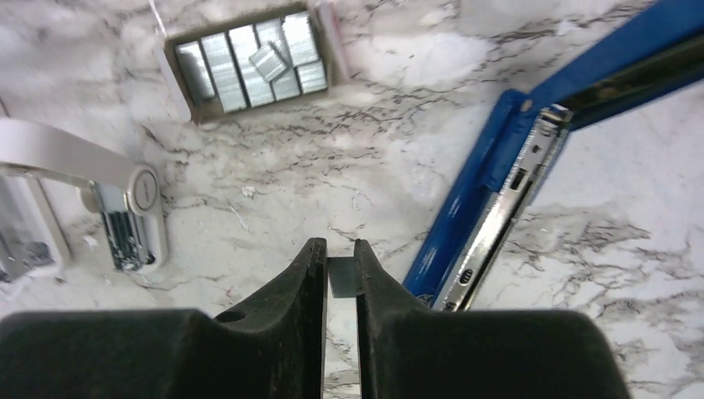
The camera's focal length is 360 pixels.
I need to know: is point column 157, row 257 nearer the camera than point column 331, row 81 is? Answer yes or no.
Answer: no
I need to know: is point column 520, row 59 nearer the camera than point column 291, row 243 is? Answer yes or no.
Answer: yes
need distance point column 331, row 81 to point column 216, row 157
Spell it out.
Answer: seven centimetres
Estimate the real-world distance between point column 98, row 22 and point column 291, row 243. Spell it out.
Answer: fourteen centimetres
i need the depth for point column 187, row 145
Spell it out.
Answer: nineteen centimetres
Taking depth into account, what's the distance between point column 187, row 145 and point column 520, row 59? Spell it out.
Answer: seventeen centimetres
please estimate depth for point column 98, row 22
Spell it out.
Answer: seventeen centimetres
the depth at point column 216, row 157? Spell it out.
Answer: nineteen centimetres
